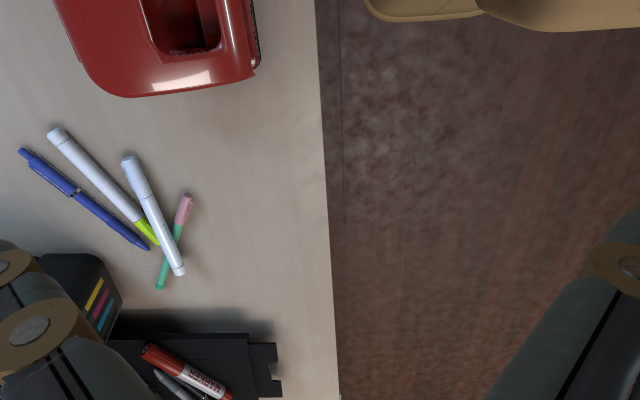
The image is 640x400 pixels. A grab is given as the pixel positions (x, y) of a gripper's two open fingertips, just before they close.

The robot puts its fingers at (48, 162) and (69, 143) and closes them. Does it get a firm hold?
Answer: No

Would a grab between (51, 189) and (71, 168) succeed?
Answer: Yes

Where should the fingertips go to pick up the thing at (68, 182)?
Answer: [[81, 210], [103, 194]]

